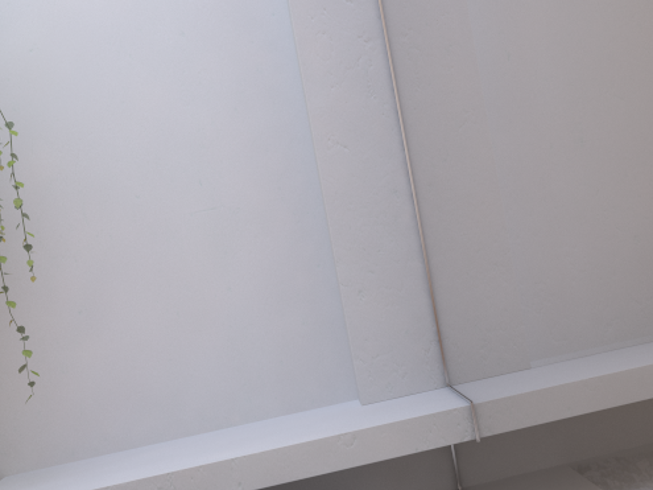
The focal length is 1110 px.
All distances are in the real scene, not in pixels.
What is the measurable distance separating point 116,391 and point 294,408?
587mm

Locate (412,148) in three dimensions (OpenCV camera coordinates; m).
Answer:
(0.27, -0.31, 3.54)

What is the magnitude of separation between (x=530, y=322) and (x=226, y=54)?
205cm

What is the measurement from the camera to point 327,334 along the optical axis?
388 centimetres

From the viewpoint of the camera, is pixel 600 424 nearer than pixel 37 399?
Yes

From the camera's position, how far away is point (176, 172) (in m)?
3.88

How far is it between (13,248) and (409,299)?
4.28 feet

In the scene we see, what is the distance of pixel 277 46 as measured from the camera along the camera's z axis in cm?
389

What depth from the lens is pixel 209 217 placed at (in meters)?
3.87

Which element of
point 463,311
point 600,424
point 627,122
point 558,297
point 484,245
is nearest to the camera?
point 627,122

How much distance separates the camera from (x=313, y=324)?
388 cm

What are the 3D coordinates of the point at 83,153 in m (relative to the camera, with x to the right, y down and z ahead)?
(-0.79, -0.30, 3.87)

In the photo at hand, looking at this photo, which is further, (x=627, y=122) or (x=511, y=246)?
(x=511, y=246)

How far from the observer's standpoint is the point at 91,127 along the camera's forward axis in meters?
3.87

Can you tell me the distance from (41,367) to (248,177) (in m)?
0.91

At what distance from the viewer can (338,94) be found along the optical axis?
371cm

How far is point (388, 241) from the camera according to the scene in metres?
3.70

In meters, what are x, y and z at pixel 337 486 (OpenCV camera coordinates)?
(0.06, 0.83, 3.86)

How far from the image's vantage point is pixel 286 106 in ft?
12.8

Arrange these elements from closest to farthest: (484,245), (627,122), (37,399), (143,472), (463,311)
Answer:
(627,122), (484,245), (463,311), (143,472), (37,399)

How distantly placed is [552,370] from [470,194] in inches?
26.5

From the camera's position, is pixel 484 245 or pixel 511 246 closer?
pixel 511 246

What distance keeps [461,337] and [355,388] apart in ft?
2.58
